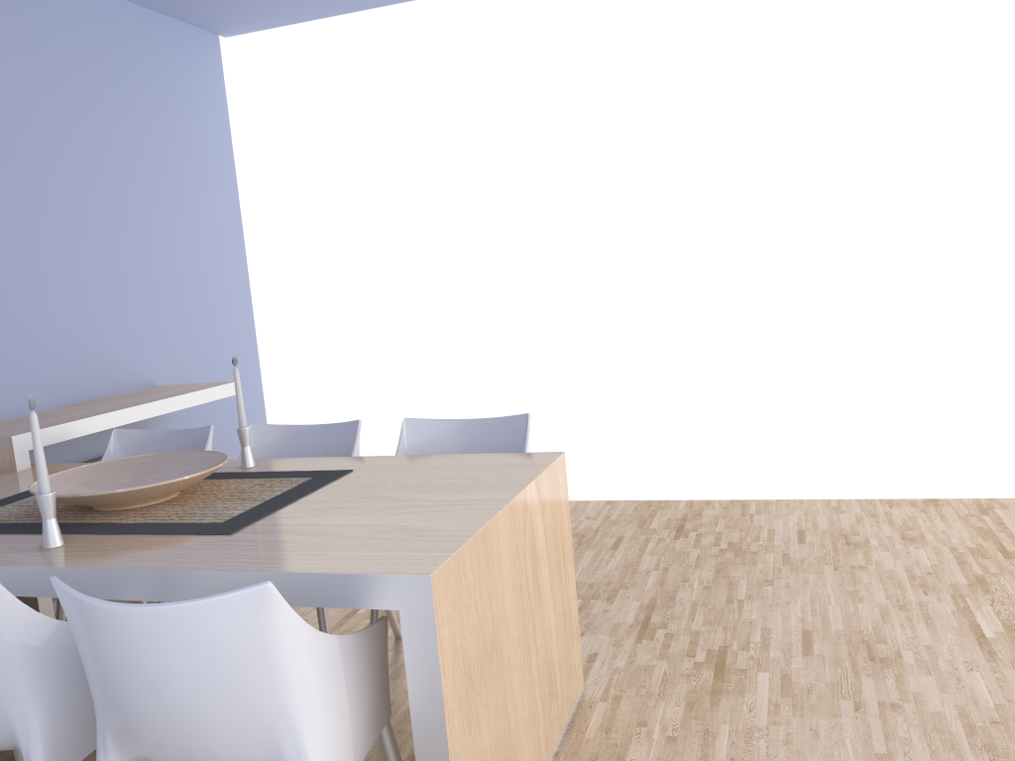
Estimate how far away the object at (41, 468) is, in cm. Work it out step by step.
Opposite edges: (29, 395), (48, 549)
True span ≈ 34.7 cm
Span in the image = √((48 - 29)² + (549 - 395)²) = 155 px
Focal length ≈ 880 px
Distance from the camera = focal length × true span / span in the image = 880 × 34.7 / 155 = 197.0 cm
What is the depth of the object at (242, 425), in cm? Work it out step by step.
Opposite edges: (232, 357), (248, 468)
True span ≈ 34.3 cm
Span in the image = √((248 - 232)² + (468 - 357)²) = 112 px
Distance from the camera = focal length × true span / span in the image = 880 × 34.3 / 112 = 269.5 cm
